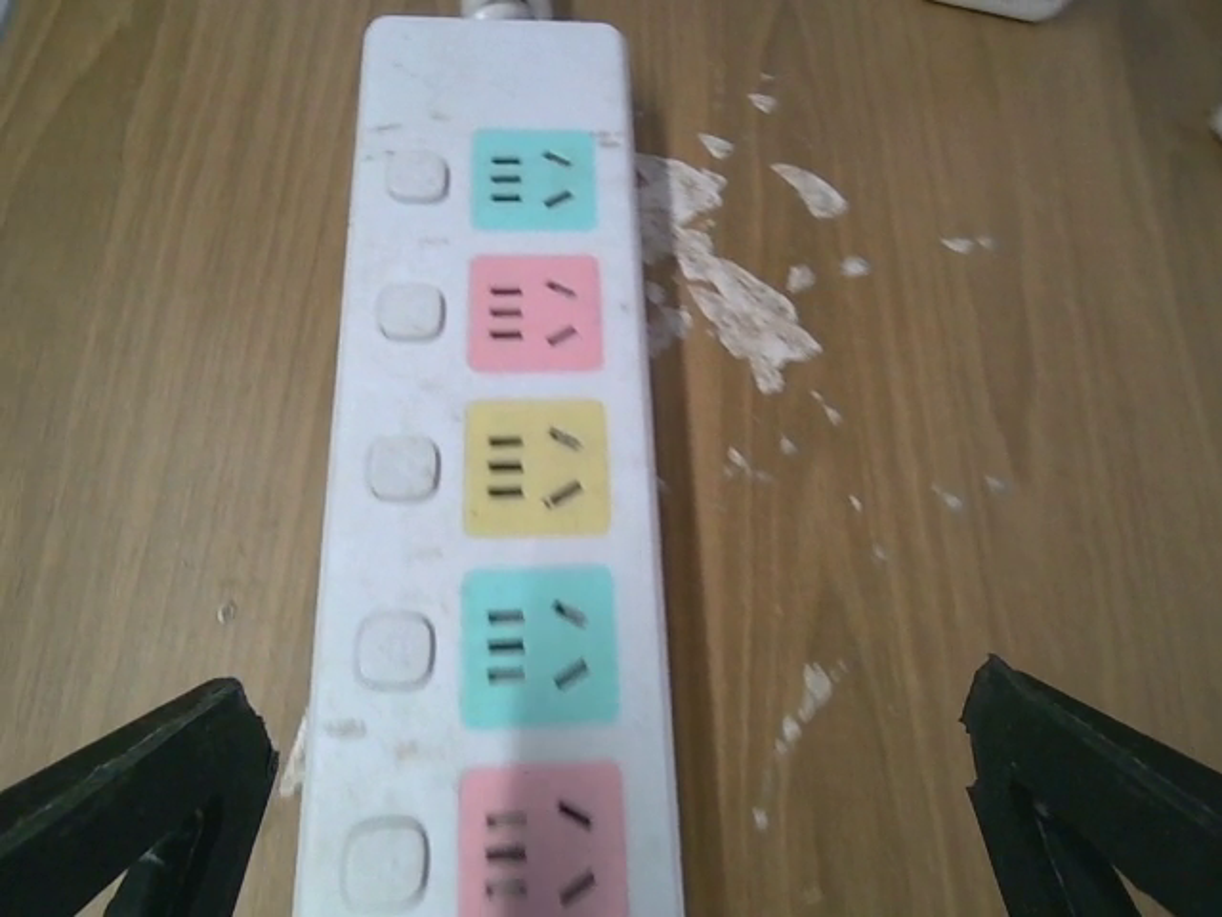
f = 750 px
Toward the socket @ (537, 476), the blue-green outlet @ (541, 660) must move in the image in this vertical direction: up.
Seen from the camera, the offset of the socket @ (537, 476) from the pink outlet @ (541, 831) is 3mm to the left, 72mm up and 25mm forward.
